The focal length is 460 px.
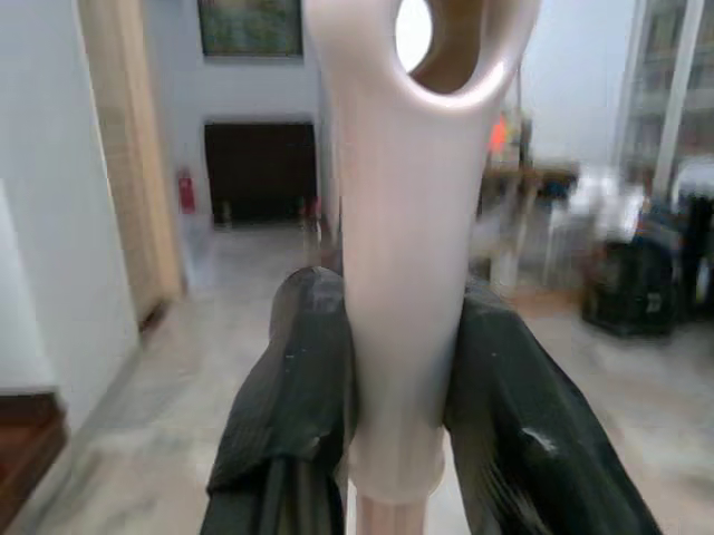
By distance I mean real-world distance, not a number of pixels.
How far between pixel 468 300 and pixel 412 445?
0.102ft

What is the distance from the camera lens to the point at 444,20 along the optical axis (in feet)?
0.222

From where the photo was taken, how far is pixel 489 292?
8.5cm

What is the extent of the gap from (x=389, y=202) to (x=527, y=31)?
0.032m

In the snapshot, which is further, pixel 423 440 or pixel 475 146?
pixel 423 440

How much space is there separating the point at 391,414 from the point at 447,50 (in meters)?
0.061

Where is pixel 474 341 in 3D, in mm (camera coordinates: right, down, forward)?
(19, 13, 73)

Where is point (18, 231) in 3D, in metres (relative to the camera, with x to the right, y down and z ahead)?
(-0.736, -0.071, 0.983)

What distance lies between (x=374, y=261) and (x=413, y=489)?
0.058 m

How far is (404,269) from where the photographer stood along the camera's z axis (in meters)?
0.067

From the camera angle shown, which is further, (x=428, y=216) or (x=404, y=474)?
(x=404, y=474)

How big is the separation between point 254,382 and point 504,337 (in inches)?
1.55

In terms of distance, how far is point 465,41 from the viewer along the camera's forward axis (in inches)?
2.66

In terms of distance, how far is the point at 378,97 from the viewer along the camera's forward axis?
57mm

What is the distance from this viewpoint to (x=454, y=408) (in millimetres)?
79

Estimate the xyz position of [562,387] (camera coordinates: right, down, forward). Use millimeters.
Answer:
(30, 18, 65)

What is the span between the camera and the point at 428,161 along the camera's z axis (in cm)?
6.0

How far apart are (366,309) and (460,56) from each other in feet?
0.136

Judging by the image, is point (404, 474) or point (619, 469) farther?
point (404, 474)

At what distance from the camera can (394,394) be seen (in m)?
0.079

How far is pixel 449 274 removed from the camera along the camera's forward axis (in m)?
0.070
